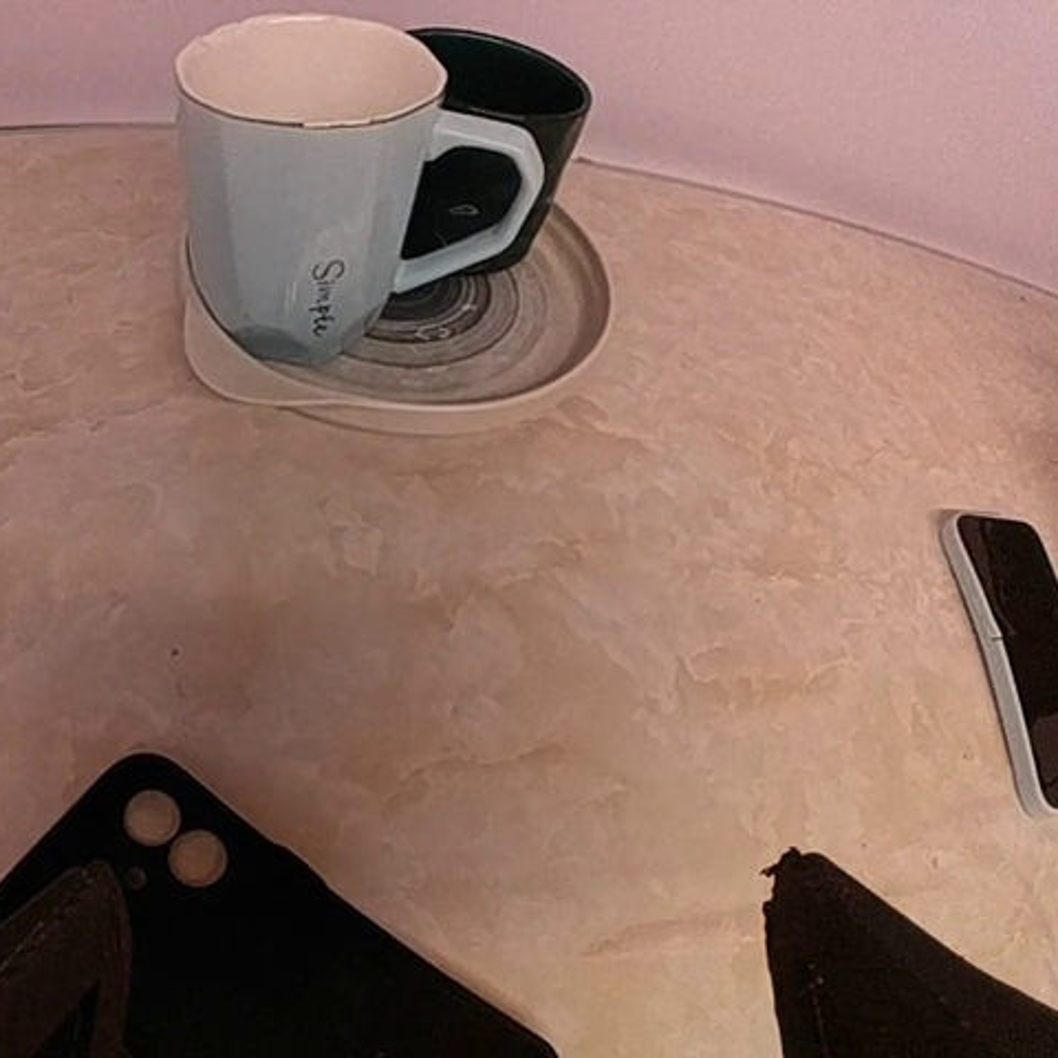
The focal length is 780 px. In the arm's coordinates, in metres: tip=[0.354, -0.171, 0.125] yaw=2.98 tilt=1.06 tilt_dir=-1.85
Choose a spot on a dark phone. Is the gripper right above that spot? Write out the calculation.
Dark phone: at (1041, 644)
Where the gripper would land: (360, 954)
Gap right in the image ≈ 0.306 m
Gap up in the image ≈ 0.098 m
Image right, in the arm's axes = (cos(yaw), sin(yaw)) = (cos(2.98), sin(2.98)) = (-0.987, 0.161)
Image up, in the arm's axes = (-sin(yaw), cos(yaw)) = (-0.161, -0.987)
Move = gap right * image right + gap up * image up = 0.306 * (-0.987, 0.161) + 0.098 * (-0.161, -0.987) = (-0.318, -0.047) m
Target = tip + move = (0.354, -0.171) + (-0.318, -0.047) = (0.036, -0.218) m
Length of the move = sqrt((-0.318)^2 + (-0.047)^2) = 0.321 m
Lined up (within 0.02 m)? 0.321 >= 0.02, so no
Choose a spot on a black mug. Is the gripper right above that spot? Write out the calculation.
Black mug: at (503, 78)
Where the gripper would land: (360, 954)
Gap right in the image ≈ 0.042 m
Gap up in the image ≈ 0.330 m
Image right, in the arm's axes = (cos(yaw), sin(yaw)) = (cos(2.98), sin(2.98)) = (-0.987, 0.161)
Image up, in the arm's axes = (-sin(yaw), cos(yaw)) = (-0.161, -0.987)
Move = gap right * image right + gap up * image up = 0.042 * (-0.987, 0.161) + 0.330 * (-0.161, -0.987) = (-0.095, -0.319) m
Target = tip + move = (0.354, -0.171) + (-0.095, -0.319) = (0.259, -0.490) m
Length of the move = sqrt((-0.095)^2 + (-0.319)^2) = 0.333 m
Lined up (within 0.02 m)? 0.333 >= 0.02, so no
